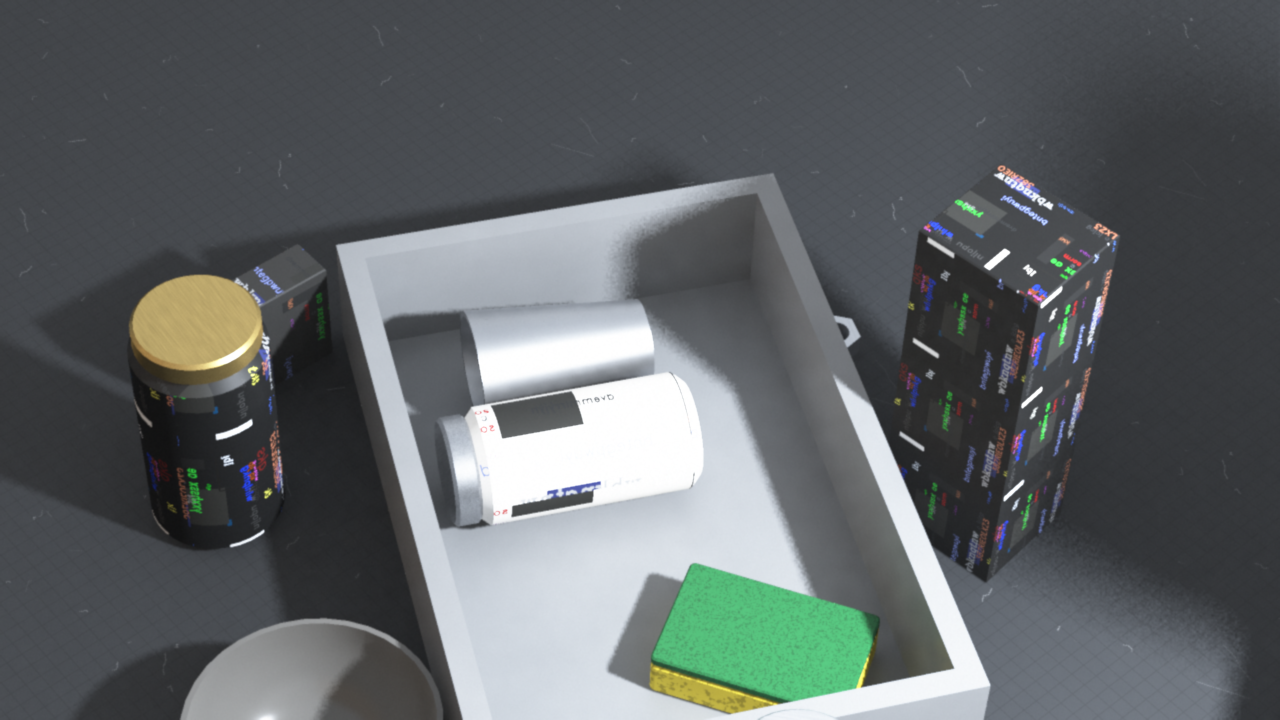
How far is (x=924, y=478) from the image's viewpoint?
1530 millimetres

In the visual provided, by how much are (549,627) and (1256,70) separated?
0.649m

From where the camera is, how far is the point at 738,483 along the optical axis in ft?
5.197

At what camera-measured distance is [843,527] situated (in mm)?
1564

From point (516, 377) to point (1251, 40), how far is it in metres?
0.599

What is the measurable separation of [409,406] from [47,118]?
0.341 m

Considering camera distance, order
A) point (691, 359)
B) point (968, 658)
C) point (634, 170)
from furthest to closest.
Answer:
point (634, 170)
point (691, 359)
point (968, 658)

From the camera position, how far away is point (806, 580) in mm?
1538

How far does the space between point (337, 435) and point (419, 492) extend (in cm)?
13.9

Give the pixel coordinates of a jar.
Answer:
(569,450)

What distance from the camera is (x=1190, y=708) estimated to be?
149.1 cm

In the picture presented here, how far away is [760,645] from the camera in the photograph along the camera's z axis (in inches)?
57.95

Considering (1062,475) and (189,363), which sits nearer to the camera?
(189,363)

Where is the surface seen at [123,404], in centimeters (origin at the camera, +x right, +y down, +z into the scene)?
(-29.7, 2.6, 161.6)

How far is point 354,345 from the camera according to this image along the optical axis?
1.598 metres

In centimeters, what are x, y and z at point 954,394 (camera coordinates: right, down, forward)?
(16.4, 1.8, 146.9)

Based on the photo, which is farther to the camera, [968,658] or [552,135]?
[552,135]

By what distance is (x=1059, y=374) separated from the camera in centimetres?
145.6
